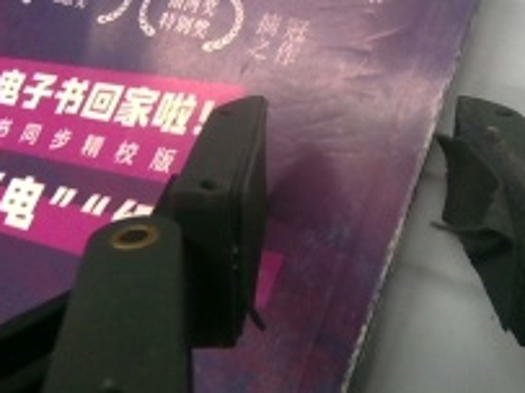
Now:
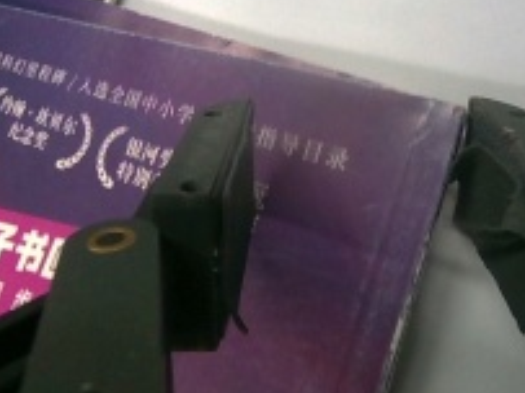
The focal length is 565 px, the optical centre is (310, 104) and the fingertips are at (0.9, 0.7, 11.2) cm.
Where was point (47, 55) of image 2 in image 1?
out of view
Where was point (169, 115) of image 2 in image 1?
out of view
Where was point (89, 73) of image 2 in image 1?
out of view
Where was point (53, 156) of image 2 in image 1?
[94, 13]
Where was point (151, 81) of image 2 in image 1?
out of view
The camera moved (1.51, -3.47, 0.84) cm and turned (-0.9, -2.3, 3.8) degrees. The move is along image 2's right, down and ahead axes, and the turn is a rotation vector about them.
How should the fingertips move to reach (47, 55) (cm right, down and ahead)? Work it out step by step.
In image 1: out of view, so can't triangulate
Depth ≈ 13.9 cm
Right of the camera = (x − centre x) × depth ÷ focal length = (47 − 310) × 13.9 ÷ 565 = -6.5 cm
Down from the camera = (y − centre y) × depth ÷ focal length = (55 − 104) × 13.9 ÷ 565 = -1.2 cm
Offset = (right, down, depth) − fingertips = (-6.5, -1.2, 13.9) − (0.9, 0.7, 11.2) = (-7.4, -1.9, 2.7) cm
Would closing now pinch that exact spot? no
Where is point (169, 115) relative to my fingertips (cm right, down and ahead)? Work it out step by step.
In image 1: out of view, so can't triangulate
Depth ≈ 11.6 cm
Right of the camera = (x − centre x) × depth ÷ focal length = (169 − 310) × 11.6 ÷ 565 = -2.9 cm
Down from the camera = (y − centre y) × depth ÷ focal length = (115 − 104) × 11.6 ÷ 565 = 0.2 cm
Offset = (right, down, depth) − fingertips = (-2.9, 0.2, 11.6) − (0.9, 0.7, 11.2) = (-3.8, -0.5, 0.4) cm
Would closing now pinch that exact spot? maybe
